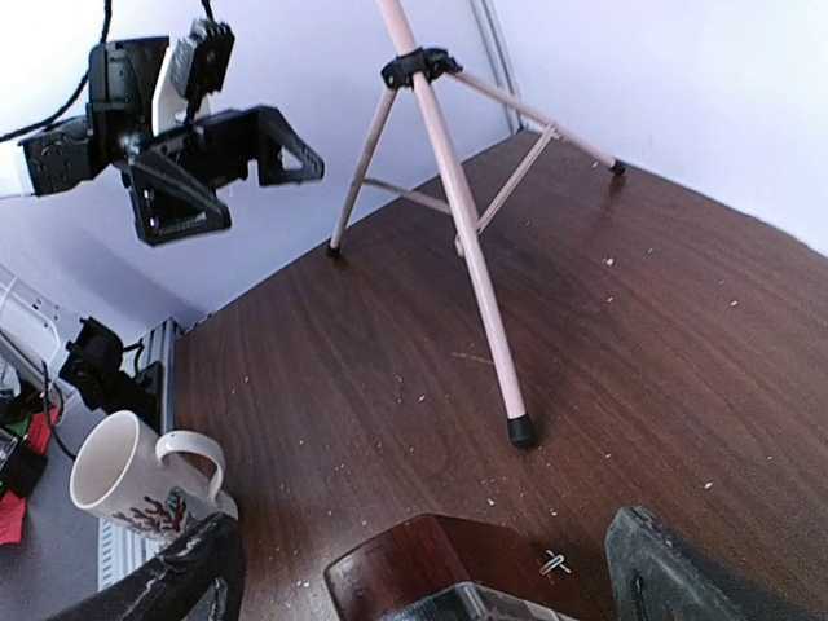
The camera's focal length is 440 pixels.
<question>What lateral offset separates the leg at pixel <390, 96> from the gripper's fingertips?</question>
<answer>Left 3.0 cm.</answer>
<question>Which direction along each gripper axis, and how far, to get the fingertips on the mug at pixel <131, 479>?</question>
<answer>Left 21.1 cm, down 12.8 cm and forward 12.2 cm.</answer>
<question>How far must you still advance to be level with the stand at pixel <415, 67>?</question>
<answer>31.7 cm.</answer>
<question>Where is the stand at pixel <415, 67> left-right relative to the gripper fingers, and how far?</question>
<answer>Left 0.5 cm.</answer>
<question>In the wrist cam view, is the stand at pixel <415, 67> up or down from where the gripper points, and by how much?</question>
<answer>Up 14.0 cm.</answer>
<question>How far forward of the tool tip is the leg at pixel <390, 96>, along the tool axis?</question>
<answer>36.2 cm.</answer>
